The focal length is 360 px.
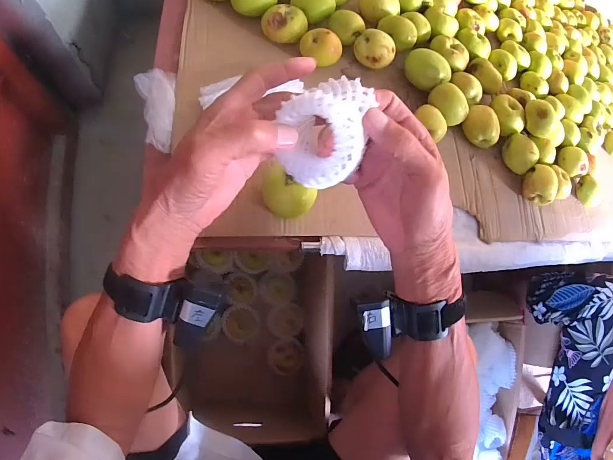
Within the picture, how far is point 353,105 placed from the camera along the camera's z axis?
0.786 feet

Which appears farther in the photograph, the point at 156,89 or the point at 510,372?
the point at 510,372

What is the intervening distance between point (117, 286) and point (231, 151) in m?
0.145

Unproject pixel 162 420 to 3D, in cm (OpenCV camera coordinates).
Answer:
(-17.7, 23.8, 38.2)

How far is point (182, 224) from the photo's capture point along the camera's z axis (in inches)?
10.20

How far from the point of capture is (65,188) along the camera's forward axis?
0.722 meters

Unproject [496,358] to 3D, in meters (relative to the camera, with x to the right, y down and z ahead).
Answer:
(0.408, 0.246, 0.646)

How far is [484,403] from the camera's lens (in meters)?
0.656

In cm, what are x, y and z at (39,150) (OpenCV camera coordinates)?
(-60.0, -20.8, 65.4)

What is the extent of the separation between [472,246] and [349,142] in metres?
0.319

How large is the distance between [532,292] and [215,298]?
732mm

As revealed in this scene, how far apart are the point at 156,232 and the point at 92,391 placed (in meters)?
0.163

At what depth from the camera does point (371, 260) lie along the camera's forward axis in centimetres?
43.6

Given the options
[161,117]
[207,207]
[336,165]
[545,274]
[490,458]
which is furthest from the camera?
[545,274]

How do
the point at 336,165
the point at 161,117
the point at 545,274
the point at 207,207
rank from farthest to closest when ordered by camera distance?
the point at 545,274 > the point at 161,117 > the point at 207,207 > the point at 336,165

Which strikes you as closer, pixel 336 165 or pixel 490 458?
pixel 336 165

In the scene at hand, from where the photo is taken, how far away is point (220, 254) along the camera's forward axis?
2.379 ft

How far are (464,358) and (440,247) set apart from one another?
0.116 meters

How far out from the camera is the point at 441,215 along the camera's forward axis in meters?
0.261

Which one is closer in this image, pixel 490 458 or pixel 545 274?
pixel 490 458

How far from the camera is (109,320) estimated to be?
0.260 meters

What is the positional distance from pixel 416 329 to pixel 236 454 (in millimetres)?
361

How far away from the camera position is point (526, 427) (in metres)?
0.663
